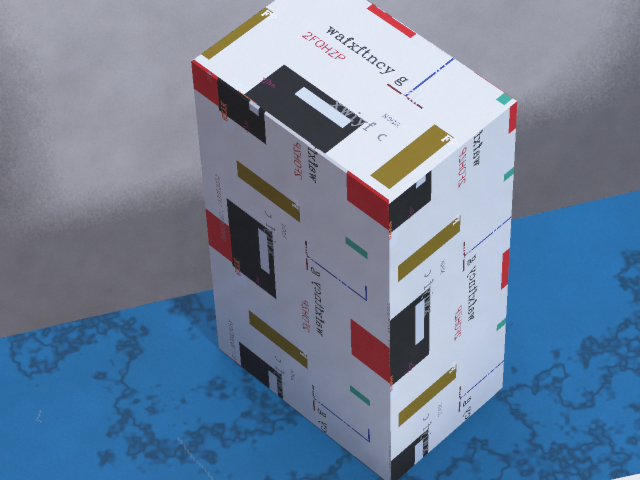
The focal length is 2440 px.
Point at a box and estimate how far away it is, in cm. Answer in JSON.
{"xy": [357, 222], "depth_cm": 81.3}
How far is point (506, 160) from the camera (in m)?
0.836
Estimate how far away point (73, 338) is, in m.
0.964
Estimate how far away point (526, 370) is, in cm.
94.9
